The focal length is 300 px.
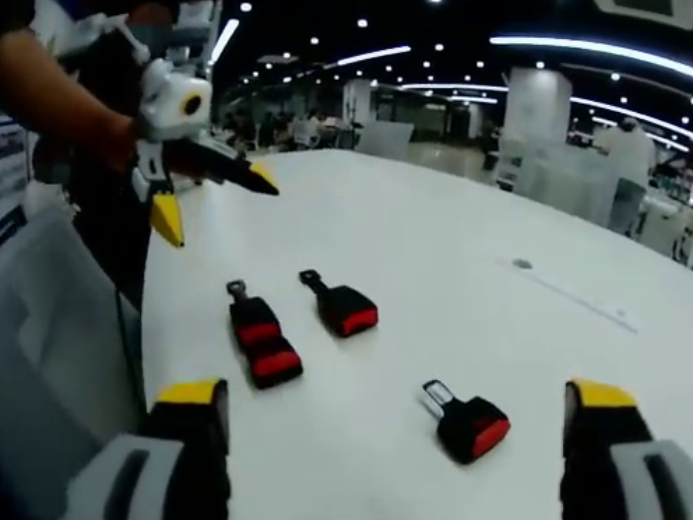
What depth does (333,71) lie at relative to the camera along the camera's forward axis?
5694 mm

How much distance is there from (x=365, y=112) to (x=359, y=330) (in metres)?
6.396

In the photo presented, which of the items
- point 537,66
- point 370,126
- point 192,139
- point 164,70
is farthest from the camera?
point 537,66

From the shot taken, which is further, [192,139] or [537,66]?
[537,66]

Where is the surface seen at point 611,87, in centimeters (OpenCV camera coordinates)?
(418.9, -287.4, 267.3)

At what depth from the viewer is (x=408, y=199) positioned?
0.835 metres

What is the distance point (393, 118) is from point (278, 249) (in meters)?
6.043

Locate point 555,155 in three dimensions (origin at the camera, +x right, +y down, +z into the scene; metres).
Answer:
(0.909, -0.467, 1.006)

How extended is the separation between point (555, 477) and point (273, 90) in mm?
7091

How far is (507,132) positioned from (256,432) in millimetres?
5308

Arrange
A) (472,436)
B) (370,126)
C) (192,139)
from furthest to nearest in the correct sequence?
(370,126) → (192,139) → (472,436)

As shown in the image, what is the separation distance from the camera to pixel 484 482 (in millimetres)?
164

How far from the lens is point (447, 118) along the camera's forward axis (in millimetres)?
5227

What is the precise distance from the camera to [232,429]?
8.46 inches

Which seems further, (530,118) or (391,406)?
(530,118)

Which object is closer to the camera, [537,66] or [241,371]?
[241,371]

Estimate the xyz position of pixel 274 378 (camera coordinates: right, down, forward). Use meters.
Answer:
(-0.070, 0.110, 0.256)

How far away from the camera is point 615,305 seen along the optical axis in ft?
1.158

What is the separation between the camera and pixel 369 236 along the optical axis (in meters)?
0.587

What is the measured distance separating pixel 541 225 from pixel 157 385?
2.959 ft

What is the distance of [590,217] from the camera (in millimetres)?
868

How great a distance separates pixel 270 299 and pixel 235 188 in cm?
69.1

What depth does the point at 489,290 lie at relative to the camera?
1.357 ft
